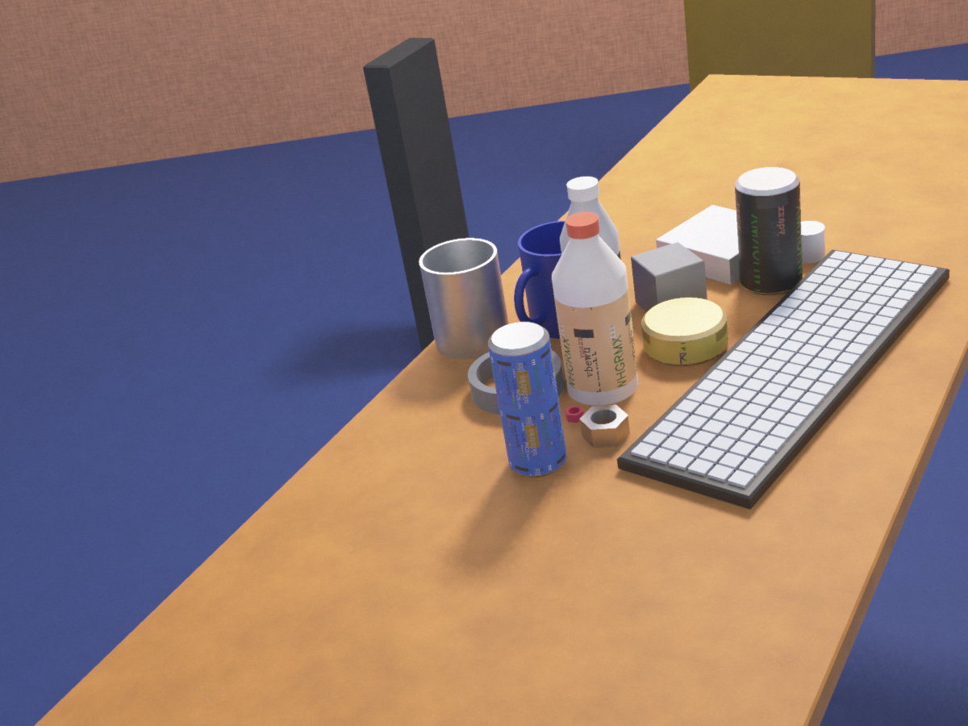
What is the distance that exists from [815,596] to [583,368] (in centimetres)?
34.0

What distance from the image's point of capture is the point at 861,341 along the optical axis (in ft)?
3.952

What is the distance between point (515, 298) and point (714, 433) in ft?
0.901

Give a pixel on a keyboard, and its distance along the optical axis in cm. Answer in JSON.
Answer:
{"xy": [783, 378], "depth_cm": 117.0}

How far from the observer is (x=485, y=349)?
1321mm

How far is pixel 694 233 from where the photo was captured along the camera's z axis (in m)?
1.426

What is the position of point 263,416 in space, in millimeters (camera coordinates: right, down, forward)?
(-510, 124, 2915)

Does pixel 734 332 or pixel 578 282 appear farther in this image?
pixel 734 332

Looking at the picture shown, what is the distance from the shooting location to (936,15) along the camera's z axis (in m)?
4.283

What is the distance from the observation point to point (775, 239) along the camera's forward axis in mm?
1304

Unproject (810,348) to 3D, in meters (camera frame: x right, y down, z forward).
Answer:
(0.313, -0.014, 1.209)

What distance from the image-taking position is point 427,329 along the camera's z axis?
2.963 metres

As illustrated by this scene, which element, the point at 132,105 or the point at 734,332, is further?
the point at 132,105

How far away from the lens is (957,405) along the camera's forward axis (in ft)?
8.325

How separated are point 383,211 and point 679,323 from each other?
8.779ft

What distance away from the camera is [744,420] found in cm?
112.2

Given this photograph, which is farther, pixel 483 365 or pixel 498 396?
pixel 483 365

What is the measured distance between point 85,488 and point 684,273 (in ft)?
6.087
